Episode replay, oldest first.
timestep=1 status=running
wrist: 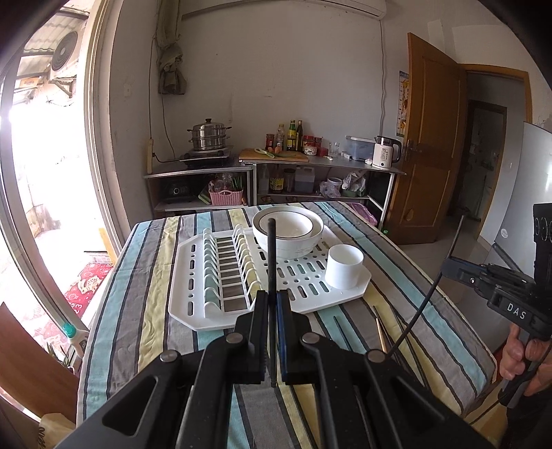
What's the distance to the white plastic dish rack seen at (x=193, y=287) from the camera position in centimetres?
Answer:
38.4cm
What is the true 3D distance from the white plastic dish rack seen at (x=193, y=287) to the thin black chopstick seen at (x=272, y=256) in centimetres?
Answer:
30.2cm
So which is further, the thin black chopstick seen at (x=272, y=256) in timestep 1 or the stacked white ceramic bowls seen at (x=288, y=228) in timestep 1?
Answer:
the stacked white ceramic bowls
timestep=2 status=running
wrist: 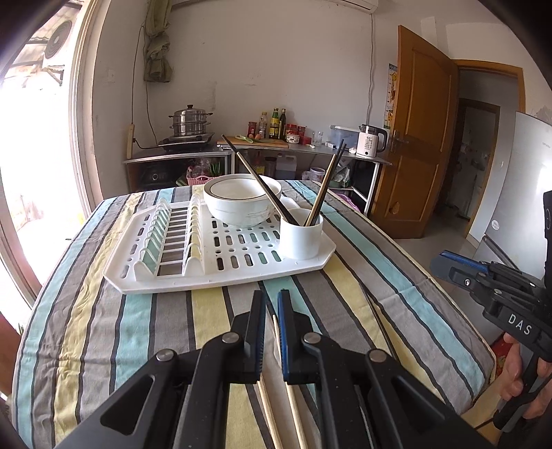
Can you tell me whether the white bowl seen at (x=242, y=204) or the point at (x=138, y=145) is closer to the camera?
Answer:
the white bowl seen at (x=242, y=204)
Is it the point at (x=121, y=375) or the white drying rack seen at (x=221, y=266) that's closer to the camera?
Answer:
the point at (x=121, y=375)
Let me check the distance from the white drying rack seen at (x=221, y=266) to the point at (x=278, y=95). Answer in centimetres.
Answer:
159.7cm
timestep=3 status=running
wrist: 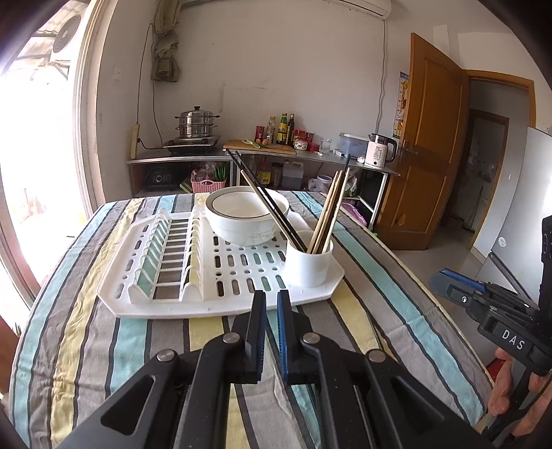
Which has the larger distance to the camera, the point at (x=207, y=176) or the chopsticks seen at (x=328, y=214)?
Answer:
the point at (x=207, y=176)
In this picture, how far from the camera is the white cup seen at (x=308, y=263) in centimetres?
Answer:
28.6cm
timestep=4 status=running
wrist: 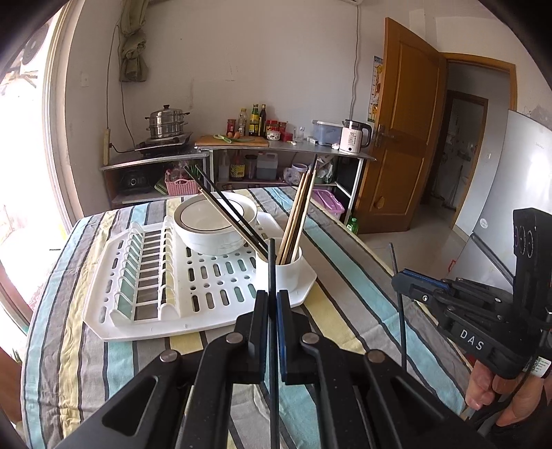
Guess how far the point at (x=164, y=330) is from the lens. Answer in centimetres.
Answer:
24.0cm
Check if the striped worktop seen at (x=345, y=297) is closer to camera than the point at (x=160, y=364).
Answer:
nope
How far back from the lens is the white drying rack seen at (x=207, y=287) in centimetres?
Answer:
32.8cm
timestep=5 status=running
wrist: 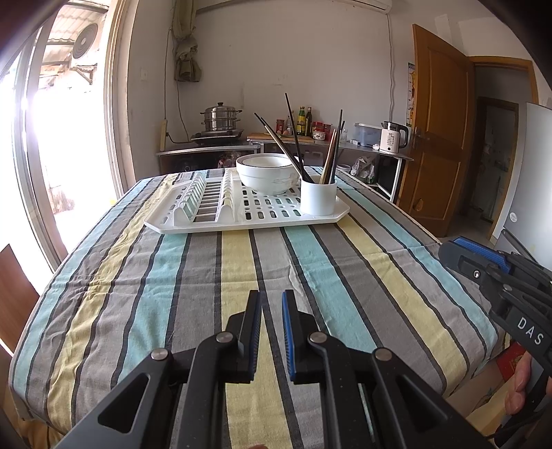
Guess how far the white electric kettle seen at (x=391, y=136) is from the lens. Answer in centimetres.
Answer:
117.9cm
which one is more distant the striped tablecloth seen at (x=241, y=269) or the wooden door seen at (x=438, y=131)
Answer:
the wooden door
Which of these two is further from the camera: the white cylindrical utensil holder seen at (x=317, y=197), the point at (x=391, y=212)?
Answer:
the point at (x=391, y=212)
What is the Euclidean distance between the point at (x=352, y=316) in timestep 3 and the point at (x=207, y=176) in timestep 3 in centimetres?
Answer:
121.3cm
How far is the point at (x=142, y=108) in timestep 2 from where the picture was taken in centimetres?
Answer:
111.1cm
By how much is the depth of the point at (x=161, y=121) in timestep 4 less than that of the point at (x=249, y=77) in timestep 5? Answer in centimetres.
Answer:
32.1cm
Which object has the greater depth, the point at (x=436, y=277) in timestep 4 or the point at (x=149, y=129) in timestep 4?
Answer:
the point at (x=436, y=277) in timestep 4
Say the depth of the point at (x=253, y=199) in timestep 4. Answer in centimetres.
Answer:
59.6cm
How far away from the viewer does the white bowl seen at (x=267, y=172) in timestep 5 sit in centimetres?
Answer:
41.2cm
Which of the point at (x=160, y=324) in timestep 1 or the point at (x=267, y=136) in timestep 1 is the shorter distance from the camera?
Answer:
the point at (x=160, y=324) in timestep 1
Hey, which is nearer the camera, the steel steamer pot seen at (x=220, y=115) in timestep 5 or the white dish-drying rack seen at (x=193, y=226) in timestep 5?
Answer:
the white dish-drying rack
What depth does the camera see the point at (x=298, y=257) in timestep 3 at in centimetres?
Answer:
28.9cm
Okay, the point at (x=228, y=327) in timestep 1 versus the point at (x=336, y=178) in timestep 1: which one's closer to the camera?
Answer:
the point at (x=228, y=327) in timestep 1
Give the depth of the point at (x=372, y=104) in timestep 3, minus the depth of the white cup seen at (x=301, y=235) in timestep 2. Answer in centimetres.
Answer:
107.1cm
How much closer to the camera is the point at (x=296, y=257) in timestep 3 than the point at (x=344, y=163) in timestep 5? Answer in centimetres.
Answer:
143.8cm
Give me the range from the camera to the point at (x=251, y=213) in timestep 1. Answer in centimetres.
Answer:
65.4cm
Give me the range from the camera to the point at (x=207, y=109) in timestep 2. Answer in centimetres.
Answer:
137.5cm
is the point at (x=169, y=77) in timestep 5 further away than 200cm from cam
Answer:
nope
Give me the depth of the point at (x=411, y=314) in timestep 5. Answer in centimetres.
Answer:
20.6cm
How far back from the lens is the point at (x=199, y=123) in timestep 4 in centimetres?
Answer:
136.5cm
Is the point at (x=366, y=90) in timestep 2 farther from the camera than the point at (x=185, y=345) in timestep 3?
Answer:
yep
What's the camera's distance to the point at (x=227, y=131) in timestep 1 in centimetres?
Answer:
150.9cm
